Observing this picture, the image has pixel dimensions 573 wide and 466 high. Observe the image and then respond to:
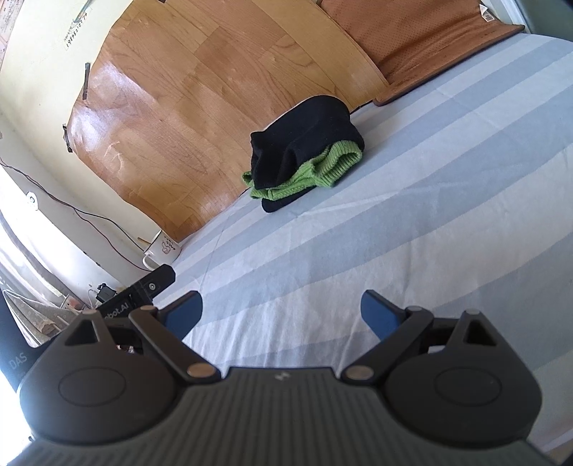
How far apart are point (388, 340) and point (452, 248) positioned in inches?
4.82

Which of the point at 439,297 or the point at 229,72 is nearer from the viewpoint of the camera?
the point at 439,297

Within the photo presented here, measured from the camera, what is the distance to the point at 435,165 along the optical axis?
21.5 cm

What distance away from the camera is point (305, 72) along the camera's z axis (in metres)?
0.473

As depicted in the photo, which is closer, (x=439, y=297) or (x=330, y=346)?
(x=439, y=297)

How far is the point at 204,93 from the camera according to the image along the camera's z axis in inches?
20.57

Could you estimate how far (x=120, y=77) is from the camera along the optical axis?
1.599 ft

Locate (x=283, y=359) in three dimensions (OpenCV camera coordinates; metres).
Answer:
(0.003, 0.106, 0.201)

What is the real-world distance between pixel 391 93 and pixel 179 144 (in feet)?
1.651

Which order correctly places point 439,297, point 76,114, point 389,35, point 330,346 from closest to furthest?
point 439,297 → point 330,346 → point 389,35 → point 76,114

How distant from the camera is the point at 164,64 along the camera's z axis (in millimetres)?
474

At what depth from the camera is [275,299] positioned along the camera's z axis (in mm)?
267

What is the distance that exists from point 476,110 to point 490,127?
4.2 cm

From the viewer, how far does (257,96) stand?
1.711 feet

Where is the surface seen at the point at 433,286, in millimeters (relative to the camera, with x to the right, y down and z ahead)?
(100, 36, 149)

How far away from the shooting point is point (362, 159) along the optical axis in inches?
12.72

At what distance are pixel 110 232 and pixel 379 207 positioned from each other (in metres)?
0.905

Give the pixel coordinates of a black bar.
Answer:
(137, 294)
